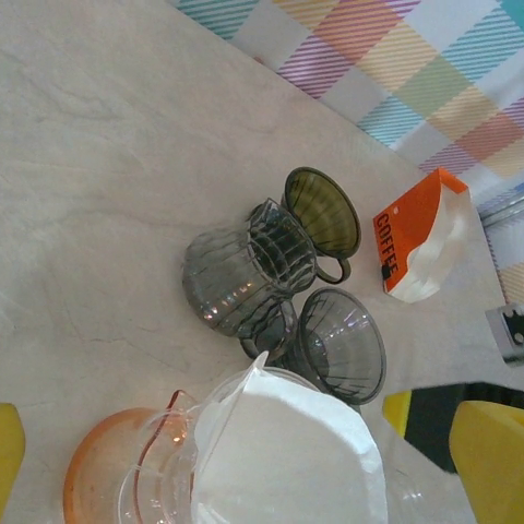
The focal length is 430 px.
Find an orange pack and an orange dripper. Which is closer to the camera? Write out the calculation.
Orange pack: at (403, 246), depth ≈ 57.2 cm
Orange dripper: at (124, 480), depth ≈ 30.6 cm
Compare the depths: 30.6 < 57.2
Closer: orange dripper
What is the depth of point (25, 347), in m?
0.304
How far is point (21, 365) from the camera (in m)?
0.298
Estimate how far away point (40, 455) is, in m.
0.283
